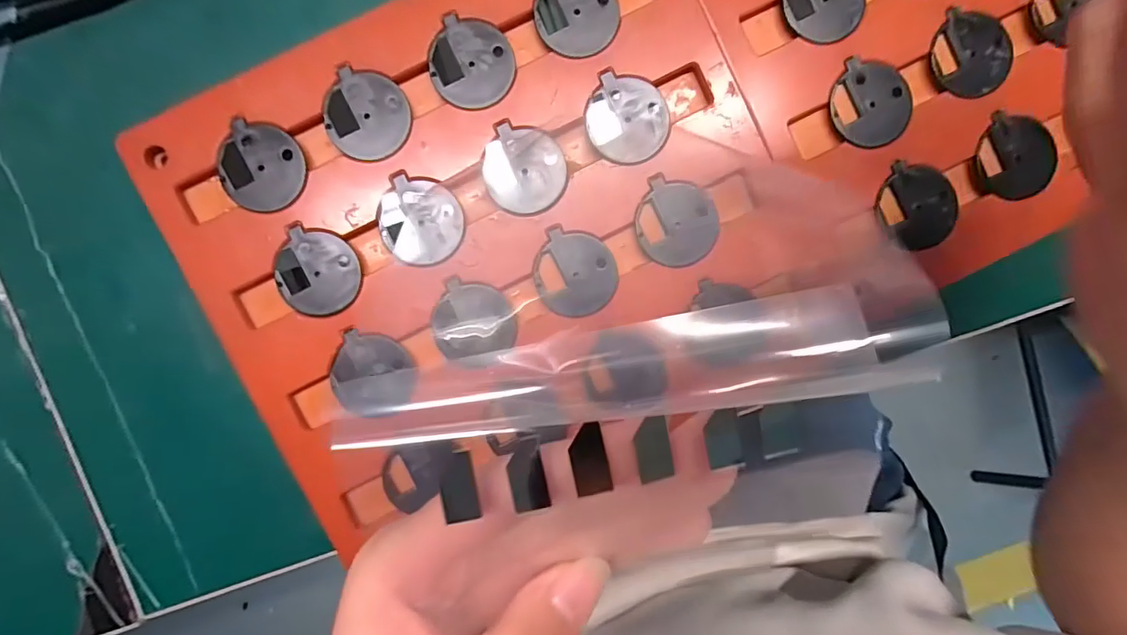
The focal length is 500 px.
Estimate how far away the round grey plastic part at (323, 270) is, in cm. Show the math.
Edge pixels: (317, 229), (317, 317)
Physical size: about 3.0 cm
Size in pixels = 317 - 229 = 88 px
Depth = focal length * physical size / size in pixels = 500 * 3.0 / 88 = 17.0 cm
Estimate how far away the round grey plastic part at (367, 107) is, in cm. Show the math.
Edge pixels: (367, 69), (367, 161)
Physical size: about 3.1 cm
Size in pixels = 161 - 69 = 92 px
Depth = focal length * physical size / size in pixels = 500 * 3.1 / 92 = 16.8 cm
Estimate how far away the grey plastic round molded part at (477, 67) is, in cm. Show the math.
Edge pixels: (472, 18), (472, 110)
Physical size: about 3.2 cm
Size in pixels = 110 - 18 = 92 px
Depth = focal length * physical size / size in pixels = 500 * 3.2 / 92 = 17.4 cm
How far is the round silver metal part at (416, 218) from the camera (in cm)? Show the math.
Edge pixels: (423, 178), (423, 266)
Physical size: about 3.1 cm
Size in pixels = 266 - 178 = 88 px
Depth = focal length * physical size / size in pixels = 500 * 3.1 / 88 = 17.6 cm
